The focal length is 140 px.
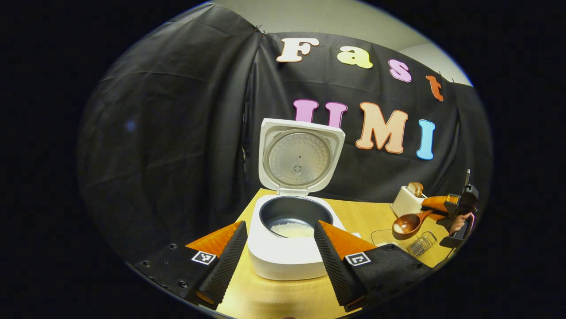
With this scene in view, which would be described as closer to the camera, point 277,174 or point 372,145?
point 277,174

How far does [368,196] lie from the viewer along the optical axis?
705 mm

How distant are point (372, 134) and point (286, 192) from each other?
579 millimetres

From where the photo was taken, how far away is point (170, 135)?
0.378m

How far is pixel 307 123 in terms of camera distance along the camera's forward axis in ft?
1.123

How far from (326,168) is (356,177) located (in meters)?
0.436

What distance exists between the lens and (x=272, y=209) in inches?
15.01

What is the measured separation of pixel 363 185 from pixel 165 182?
3.129ft

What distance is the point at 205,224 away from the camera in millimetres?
608

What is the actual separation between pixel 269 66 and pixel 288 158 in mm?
743

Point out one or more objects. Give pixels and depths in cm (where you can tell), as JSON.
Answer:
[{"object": "wooden spoon", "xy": [409, 223]}, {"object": "white rice cooker", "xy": [287, 257], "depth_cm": 16.9}]

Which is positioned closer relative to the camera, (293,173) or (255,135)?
(293,173)

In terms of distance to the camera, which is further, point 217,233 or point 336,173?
point 336,173

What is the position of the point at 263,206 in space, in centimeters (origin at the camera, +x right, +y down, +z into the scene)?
(-4.7, 12.7, 34.3)

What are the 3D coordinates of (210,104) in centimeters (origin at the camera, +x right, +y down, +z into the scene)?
(-31.9, -28.9, 52.2)

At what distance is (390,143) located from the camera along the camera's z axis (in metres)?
0.608

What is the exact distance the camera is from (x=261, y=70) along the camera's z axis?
2.215 ft

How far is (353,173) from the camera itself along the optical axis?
71.0 cm
